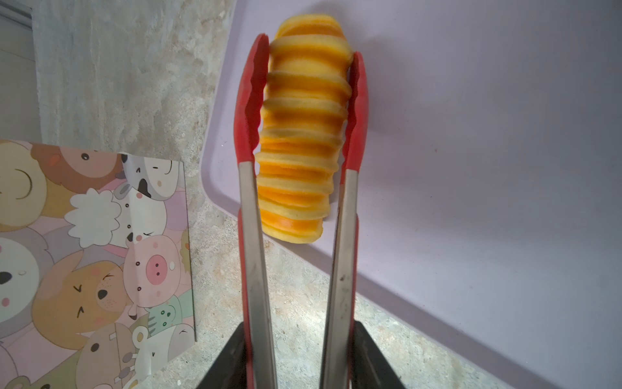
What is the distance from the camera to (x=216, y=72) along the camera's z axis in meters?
0.23

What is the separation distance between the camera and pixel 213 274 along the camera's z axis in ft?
0.81

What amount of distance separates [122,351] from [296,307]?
163 millimetres

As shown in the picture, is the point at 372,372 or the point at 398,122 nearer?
the point at 372,372

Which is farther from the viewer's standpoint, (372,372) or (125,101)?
(125,101)

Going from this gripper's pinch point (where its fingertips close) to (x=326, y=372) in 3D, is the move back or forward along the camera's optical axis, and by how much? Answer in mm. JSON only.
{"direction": "back", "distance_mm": 20}

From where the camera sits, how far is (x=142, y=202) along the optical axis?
0.712 ft

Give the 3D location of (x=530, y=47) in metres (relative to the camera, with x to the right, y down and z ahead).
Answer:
(0.126, -0.083, 0.120)

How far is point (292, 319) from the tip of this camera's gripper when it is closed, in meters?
0.12

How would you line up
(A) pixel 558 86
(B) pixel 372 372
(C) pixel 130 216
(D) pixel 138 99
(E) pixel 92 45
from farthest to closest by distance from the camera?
(E) pixel 92 45
(D) pixel 138 99
(C) pixel 130 216
(A) pixel 558 86
(B) pixel 372 372

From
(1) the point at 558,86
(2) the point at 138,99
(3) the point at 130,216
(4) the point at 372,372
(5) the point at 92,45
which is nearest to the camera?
(4) the point at 372,372

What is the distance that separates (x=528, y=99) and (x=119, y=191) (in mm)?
305

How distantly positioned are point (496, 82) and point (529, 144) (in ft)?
0.12

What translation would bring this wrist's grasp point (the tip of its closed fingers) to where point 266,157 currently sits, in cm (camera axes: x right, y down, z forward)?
(-1.9, -8.0, 3.7)

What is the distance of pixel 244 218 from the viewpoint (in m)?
0.09

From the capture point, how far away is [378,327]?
168 mm

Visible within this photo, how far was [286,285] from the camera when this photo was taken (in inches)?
8.02

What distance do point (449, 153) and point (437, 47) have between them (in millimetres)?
63

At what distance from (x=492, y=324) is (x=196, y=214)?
10.78 inches

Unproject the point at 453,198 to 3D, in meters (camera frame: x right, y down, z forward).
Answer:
(0.098, -0.007, 0.139)

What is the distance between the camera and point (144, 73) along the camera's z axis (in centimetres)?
28.2

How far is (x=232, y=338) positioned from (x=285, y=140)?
0.10 meters

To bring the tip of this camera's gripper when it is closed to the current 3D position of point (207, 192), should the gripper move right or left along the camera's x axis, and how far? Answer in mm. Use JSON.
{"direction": "left", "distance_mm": 93}

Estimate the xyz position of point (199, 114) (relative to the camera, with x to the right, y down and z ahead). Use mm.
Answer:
(-110, -99, 241)

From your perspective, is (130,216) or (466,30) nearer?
(466,30)

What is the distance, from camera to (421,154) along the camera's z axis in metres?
0.14

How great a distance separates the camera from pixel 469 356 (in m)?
0.13
